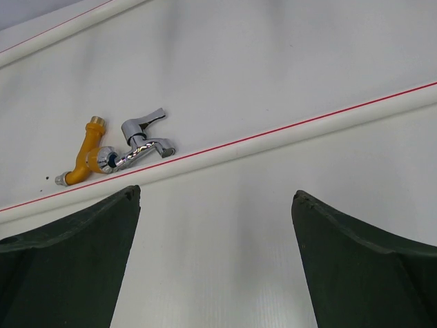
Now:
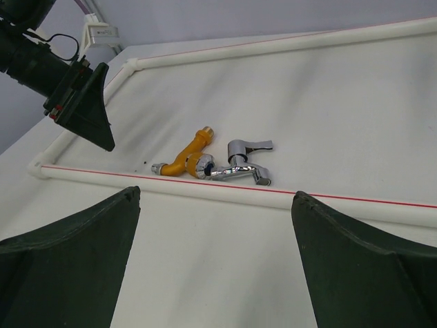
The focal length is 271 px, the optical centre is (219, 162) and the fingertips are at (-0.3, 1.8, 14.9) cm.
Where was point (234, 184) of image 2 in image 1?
[142, 166]
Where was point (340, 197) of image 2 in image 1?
[240, 140]
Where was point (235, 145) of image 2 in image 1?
[129, 126]
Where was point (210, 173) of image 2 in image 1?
[115, 164]
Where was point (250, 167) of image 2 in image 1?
[150, 143]
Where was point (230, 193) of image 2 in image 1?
[142, 176]
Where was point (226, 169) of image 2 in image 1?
[128, 155]
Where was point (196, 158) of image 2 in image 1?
[95, 155]
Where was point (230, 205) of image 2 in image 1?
[147, 187]
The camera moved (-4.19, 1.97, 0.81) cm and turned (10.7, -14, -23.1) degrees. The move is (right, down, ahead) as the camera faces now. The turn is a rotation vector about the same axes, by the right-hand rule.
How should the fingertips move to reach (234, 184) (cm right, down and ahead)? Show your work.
Match in image 1: (142, 166)
Lens distortion: small
Without the rotation = (142, 166) rotated by (-10.7, 14, 23.1) degrees = (203, 198)
Shift in x = 203 − 234 = -31 px
Pixels from centre = 203 − 219 = -16 px
Depth = (focal length × move right − pixels from centre × move ahead) / shift = (271 × (-4.19) − (-16) × 0.81) / (-31) = (-1135.49 − (-12.96)) / (-31) = -1122.53 / (-31) = 36.2 cm
Right of the camera = (x − centre x) × depth / focal length = (234 − 219) × 36.2 / 271 = 2.0 cm
Down from the camera = (y − centre y) × depth / focal length = (184 − 162) × 36.2 / 271 = 2.9 cm
Offset = (right, down, depth) − fingertips = (2.0, 2.9, 36.2) − (-0.3, 1.8, 14.9) = (2.3, 1.1, 21.3) cm
Would closing now pinch that exact spot? no
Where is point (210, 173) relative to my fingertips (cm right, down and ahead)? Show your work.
Match in image 1: (115, 164)
Lens distortion: small
Without the rotation = (115, 164) rotated by (-10.7, 14, 23.1) degrees = (181, 186)
Shift in x = 181 − 210 = -29 px
Pixels from centre = 181 − 219 = -38 px
Depth = (focal length × move right − pixels from centre × move ahead) / shift = (271 × (-4.19) − (-38) × 0.81) / (-29) = (-1135.49 − (-30.78)) / (-29) = -1104.71 / (-29) = 38.1 cm
Right of the camera = (x − centre x) × depth / focal length = (210 − 219) × 38.1 / 271 = -1.3 cm
Down from the camera = (y − centre y) × depth / focal length = (173 − 162) × 38.1 / 271 = 1.5 cm
Offset = (right, down, depth) − fingertips = (-1.3, 1.5, 38.1) − (-0.3, 1.8, 14.9) = (-1.0, -0.3, 23.2) cm
Would closing now pinch that exact spot? no
